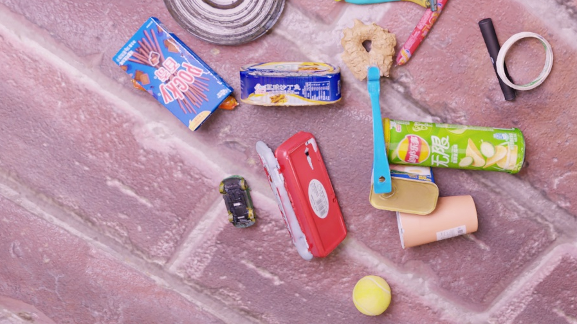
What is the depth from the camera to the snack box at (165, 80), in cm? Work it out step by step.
Opposite edges: (131, 37), (212, 113)
Real span across the view ~ 16.2 cm
Apparent span = sqrt((212 - 131)**2 + (113 - 37)**2) = 111 px
Focal length ~ 590 px
Distance = focal length * real span / apparent span = 590 * 16.2 / 111 = 86.1 cm
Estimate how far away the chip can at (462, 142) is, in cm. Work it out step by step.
Opposite edges: (383, 139), (525, 151)
Real span across the view ~ 21.6 cm
Apparent span = sqrt((525 - 383)**2 + (151 - 139)**2) = 143 px
Distance = focal length * real span / apparent span = 590 * 21.6 / 143 = 89.1 cm
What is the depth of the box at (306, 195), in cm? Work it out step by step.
Opposite edges: (284, 141), (329, 253)
Real span across the view ~ 19.2 cm
Apparent span = sqrt((329 - 284)**2 + (253 - 141)**2) = 121 px
Distance = focal length * real span / apparent span = 590 * 19.2 / 121 = 93.6 cm
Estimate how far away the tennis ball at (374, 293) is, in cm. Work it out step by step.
Opposite edges: (372, 275), (372, 315)
Real span across the view ~ 7.0 cm
Apparent span = 315 - 275 = 40 px
Distance = focal length * real span / apparent span = 590 * 7.0 / 40 = 103.2 cm
